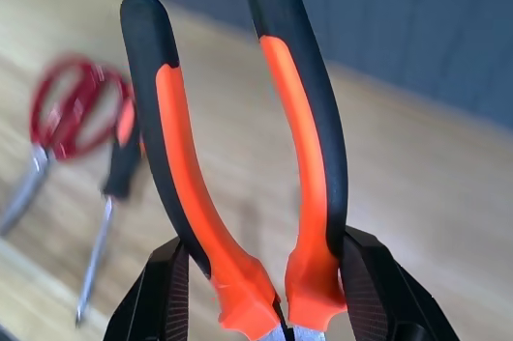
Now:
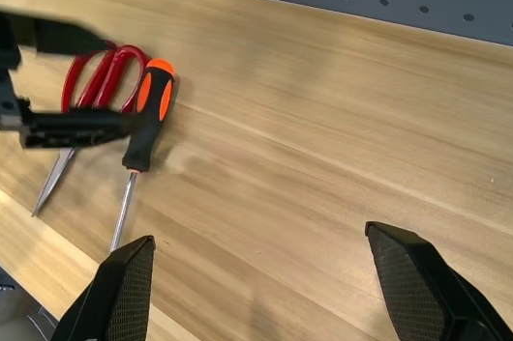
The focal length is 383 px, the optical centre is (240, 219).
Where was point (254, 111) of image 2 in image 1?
[235, 149]
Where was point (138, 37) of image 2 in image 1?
[115, 54]
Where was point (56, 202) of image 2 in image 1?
[23, 223]
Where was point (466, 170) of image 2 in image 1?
[425, 225]
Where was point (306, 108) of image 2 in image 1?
[286, 152]
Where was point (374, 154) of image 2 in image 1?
hidden
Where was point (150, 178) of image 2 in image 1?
[127, 207]
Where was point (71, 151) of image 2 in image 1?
[40, 170]
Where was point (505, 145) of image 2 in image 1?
[458, 205]
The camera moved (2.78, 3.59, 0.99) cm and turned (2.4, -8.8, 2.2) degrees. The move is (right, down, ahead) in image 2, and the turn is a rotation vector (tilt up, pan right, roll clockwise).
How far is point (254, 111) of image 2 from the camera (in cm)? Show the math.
In image 1: (235, 149)
Lens distortion: small
Without the rotation = (235, 149) rotated by (-2.4, 8.8, -2.2) degrees = (292, 164)
Disparity in y = 164 - 111 = 53 px
Pixels from centre = 164 - 219 = -55 px
Depth = (focal length * move down - pixels from centre * move ahead) / disparity = (383 * 3.59 - (-55) * 0.99) / 53 = (1374.97 - (-54.45)) / 53 = 1429.42 / 53 = 27.0 cm
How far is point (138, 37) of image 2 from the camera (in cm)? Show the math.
In image 1: (115, 54)
Lens distortion: small
Without the rotation = (115, 54) rotated by (-2.4, 8.8, -2.2) degrees = (173, 82)
Disparity in y = 82 - 37 = 45 px
Pixels from centre = 82 - 219 = -137 px
Depth = (focal length * move down - pixels from centre * move ahead) / disparity = (383 * 3.59 - (-137) * 0.99) / 45 = (1374.97 - (-135.63)) / 45 = 1510.6 / 45 = 33.6 cm
